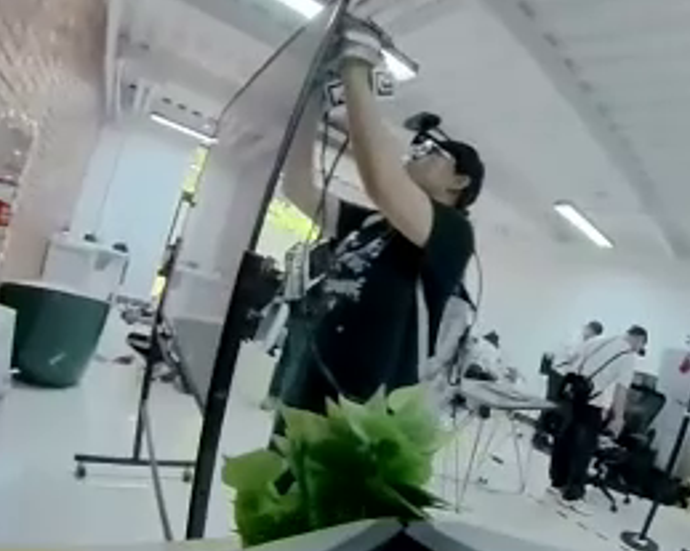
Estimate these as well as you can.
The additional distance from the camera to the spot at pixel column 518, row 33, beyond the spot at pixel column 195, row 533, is 1.28 meters.
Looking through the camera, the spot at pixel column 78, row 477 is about 1.68 meters away.
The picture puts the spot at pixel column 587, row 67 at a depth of 2.17 meters.
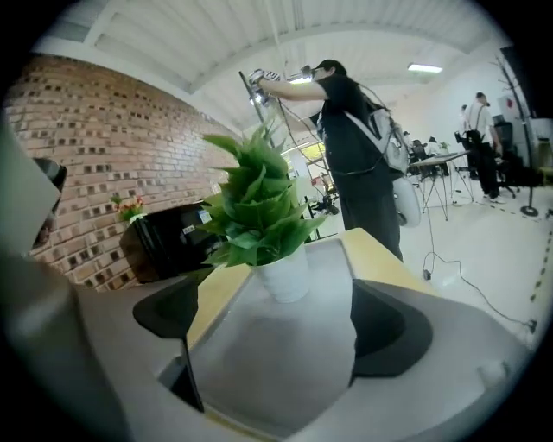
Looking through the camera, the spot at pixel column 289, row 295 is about 0.21 meters away.
